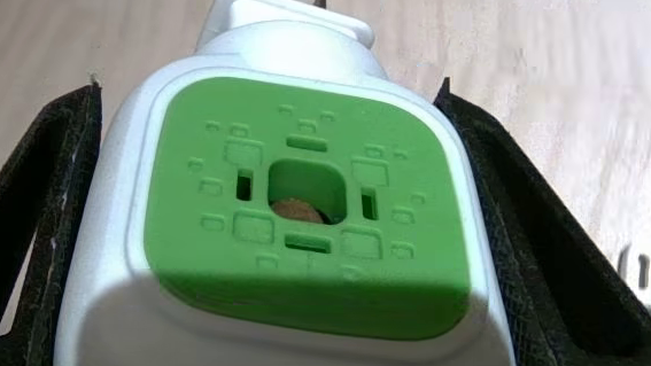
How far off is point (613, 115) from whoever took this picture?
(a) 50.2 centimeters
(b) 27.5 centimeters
(b) 27.5 centimeters
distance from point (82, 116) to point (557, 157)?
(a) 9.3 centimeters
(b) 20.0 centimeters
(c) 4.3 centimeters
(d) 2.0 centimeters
(b) 20.0 centimeters
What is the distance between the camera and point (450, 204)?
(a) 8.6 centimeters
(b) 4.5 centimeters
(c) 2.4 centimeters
(a) 8.6 centimeters
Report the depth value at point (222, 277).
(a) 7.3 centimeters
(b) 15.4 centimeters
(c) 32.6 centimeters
(a) 7.3 centimeters
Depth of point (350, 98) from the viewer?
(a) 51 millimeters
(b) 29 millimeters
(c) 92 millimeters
(c) 92 millimeters
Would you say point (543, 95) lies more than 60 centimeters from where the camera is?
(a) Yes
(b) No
(b) No
